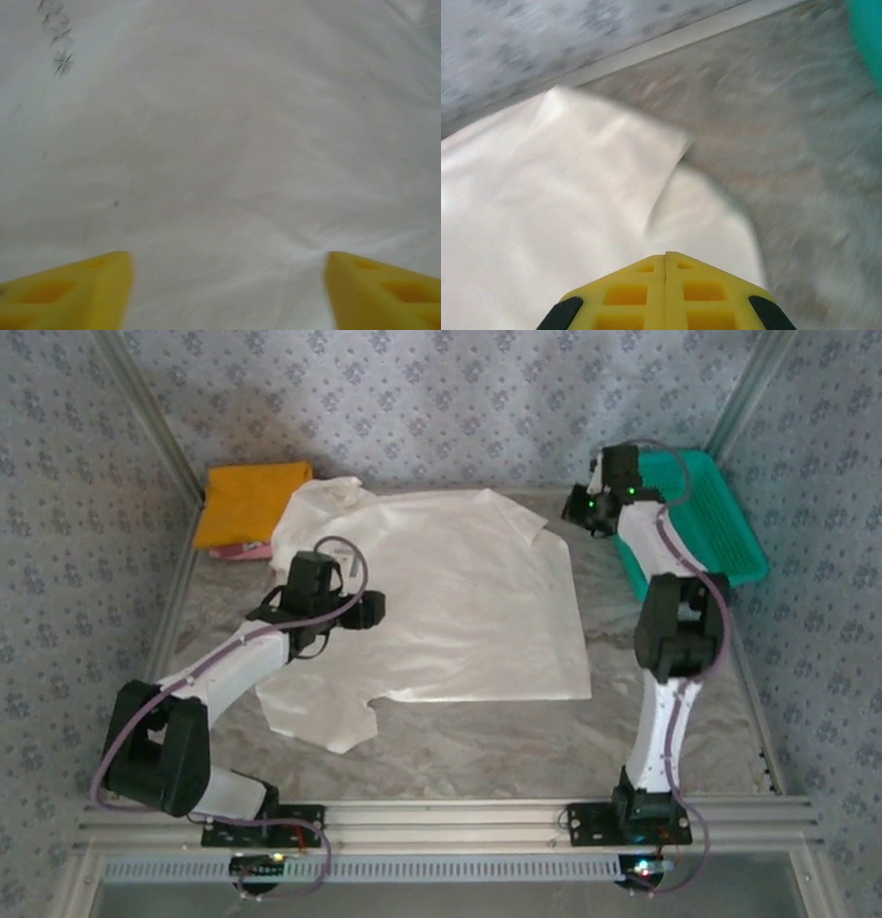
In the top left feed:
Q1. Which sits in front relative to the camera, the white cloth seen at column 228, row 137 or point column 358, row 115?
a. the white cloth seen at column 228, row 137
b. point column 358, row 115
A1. a

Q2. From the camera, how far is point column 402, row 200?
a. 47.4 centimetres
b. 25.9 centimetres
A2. b

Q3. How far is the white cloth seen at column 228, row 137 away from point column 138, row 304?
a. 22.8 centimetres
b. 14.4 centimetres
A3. b

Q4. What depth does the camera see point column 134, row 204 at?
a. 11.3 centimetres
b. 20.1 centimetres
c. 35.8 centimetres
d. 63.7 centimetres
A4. b

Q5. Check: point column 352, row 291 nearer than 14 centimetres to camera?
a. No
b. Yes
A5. b

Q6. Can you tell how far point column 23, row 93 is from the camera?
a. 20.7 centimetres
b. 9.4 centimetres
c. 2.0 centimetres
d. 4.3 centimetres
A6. a

